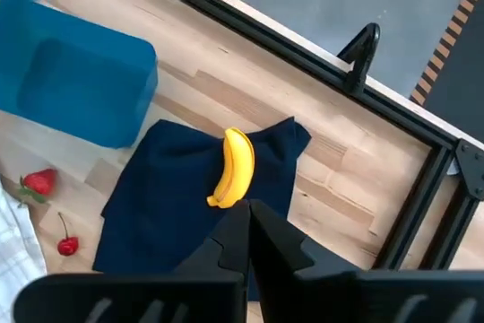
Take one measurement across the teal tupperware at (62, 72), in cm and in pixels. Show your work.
Actual size ≈ 14.3 cm
Opposite edges: (44, 125), (82, 18)
Size in pixels = sqrt((82 - 44)^2 + (125 - 18)^2) = 114 px
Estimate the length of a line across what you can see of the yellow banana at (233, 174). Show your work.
Actual size ≈ 9.3 cm
Opposite edges: (224, 208), (244, 133)
Size in pixels = sqrt((244 - 224)^2 + (208 - 133)^2) = 78 px
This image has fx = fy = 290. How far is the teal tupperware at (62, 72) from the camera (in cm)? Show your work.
Depth = focal length * actual size / size in pixels = 290 * 14.3 / 114 = 36.4 cm
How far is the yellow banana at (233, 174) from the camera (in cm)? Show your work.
Depth = focal length * actual size / size in pixels = 290 * 9.3 / 78 = 34.6 cm
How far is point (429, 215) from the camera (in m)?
0.38
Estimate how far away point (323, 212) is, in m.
0.38
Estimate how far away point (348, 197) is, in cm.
38.4
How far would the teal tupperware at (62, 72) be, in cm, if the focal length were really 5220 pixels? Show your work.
Depth = focal length * actual size / size in pixels = 5220 * 14.3 / 114 = 654.8 cm
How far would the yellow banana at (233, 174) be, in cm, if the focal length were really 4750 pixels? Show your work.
Depth = focal length * actual size / size in pixels = 4750 * 9.3 / 78 = 566.3 cm
